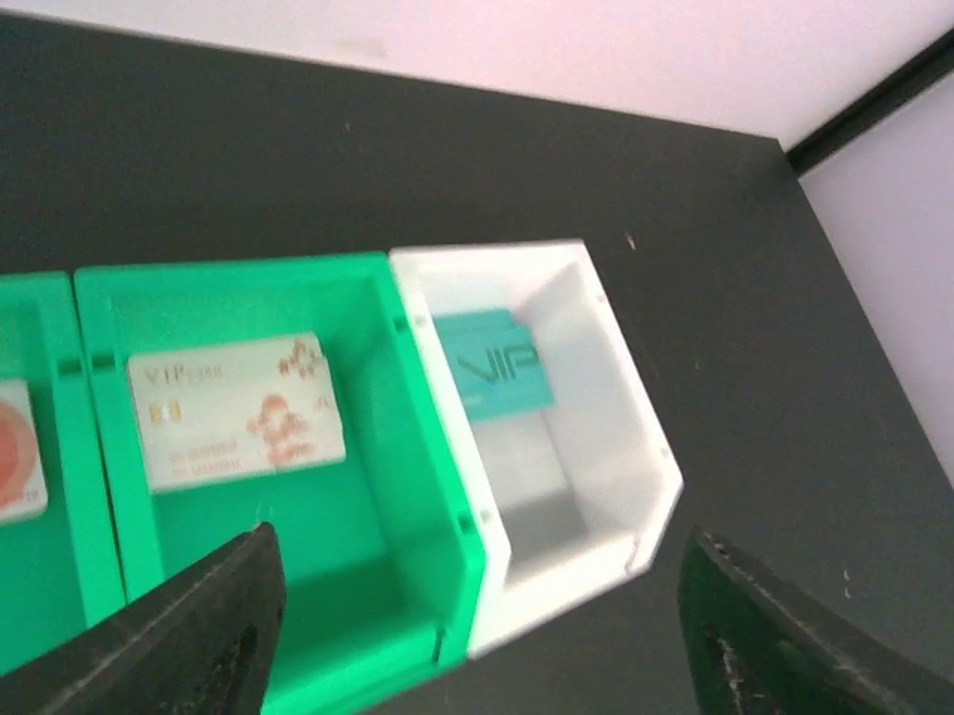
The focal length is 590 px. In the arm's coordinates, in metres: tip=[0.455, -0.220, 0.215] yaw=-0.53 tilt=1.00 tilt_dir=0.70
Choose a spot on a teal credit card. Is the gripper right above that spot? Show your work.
Teal credit card: pixel (492, 353)
Where the gripper would land: (272, 621)
Error right in the image ≈ 0.096 m
Error up in the image ≈ 0.145 m
Image right, in the arm's axes = (cos(yaw), sin(yaw)) = (cos(-0.53), sin(-0.53)) = (0.863, -0.506)
Image up, in the arm's axes = (-sin(yaw), cos(yaw)) = (0.506, 0.863)
Move = error right × image right + error up × image up = 0.096 × (0.863, -0.506) + 0.145 × (0.506, 0.863) = (0.156, 0.077) m
Target = tip + move = (0.455, -0.220) + (0.156, 0.077) = (0.611, -0.143) m
Length of the move = √(0.156² + 0.077²) = 0.174 m
Lined up (within 0.02 m)? 0.174 ≥ 0.02, so no
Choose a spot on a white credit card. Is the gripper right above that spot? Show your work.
White credit card: pixel (233, 410)
Where the gripper would land: (272, 621)
Error right in the image ≈ -0.035 m
Error up in the image ≈ 0.087 m
Image right, in the arm's axes = (cos(yaw), sin(yaw)) = (cos(-0.53), sin(-0.53)) = (0.863, -0.506)
Image up, in the arm's axes = (-sin(yaw), cos(yaw)) = (0.506, 0.863)
Move = error right × image right + error up × image up = -0.035 × (0.863, -0.506) + 0.087 × (0.506, 0.863) = (0.014, 0.093) m
Target = tip + move = (0.455, -0.220) + (0.014, 0.093) = (0.469, -0.127) m
Length of the move = √(0.014² + 0.093²) = 0.094 m
Lined up (within 0.02 m)? 0.094 ≥ 0.02, so no
